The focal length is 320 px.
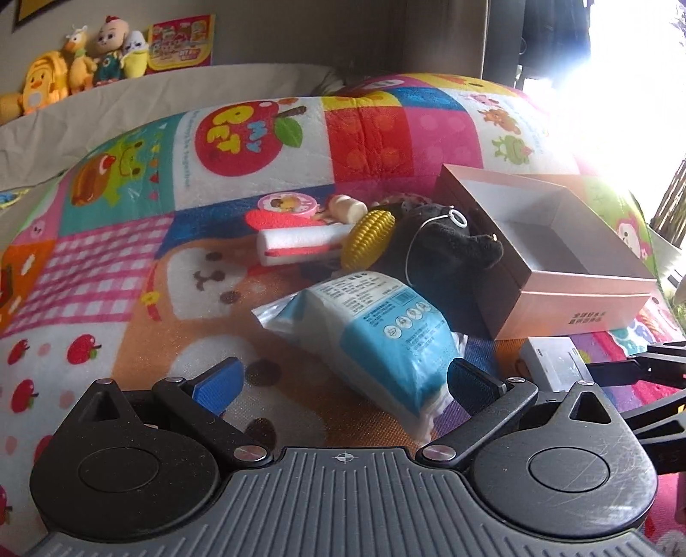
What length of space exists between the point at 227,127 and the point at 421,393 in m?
0.375

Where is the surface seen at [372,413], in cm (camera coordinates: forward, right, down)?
(17.4, 1.6, 7.6)

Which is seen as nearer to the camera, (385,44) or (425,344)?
(425,344)

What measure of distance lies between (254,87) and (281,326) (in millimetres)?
890

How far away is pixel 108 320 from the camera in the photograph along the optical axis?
8.06 inches

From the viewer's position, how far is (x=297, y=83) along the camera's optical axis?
817 mm

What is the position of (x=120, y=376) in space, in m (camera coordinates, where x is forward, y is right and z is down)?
(0.167, -0.148, 0.062)

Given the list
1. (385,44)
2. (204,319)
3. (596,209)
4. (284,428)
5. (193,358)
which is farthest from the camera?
(385,44)

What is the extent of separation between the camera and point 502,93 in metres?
0.472

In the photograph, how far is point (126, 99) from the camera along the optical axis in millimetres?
718

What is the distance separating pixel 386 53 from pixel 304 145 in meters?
0.901

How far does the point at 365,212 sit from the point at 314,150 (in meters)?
0.116

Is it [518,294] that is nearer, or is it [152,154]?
[518,294]

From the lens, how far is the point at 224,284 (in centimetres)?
25.5

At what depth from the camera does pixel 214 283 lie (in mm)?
255

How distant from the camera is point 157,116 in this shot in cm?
76.6

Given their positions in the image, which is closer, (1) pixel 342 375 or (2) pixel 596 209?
(1) pixel 342 375

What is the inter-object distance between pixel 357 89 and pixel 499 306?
48.1cm

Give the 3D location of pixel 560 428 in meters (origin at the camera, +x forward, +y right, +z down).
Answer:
(0.060, 0.054, 0.037)

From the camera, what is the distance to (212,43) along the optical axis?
82.7cm

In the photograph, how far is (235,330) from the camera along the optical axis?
0.215m

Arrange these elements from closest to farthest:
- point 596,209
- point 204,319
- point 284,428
point 284,428 → point 204,319 → point 596,209

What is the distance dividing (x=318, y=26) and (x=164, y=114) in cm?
60.9
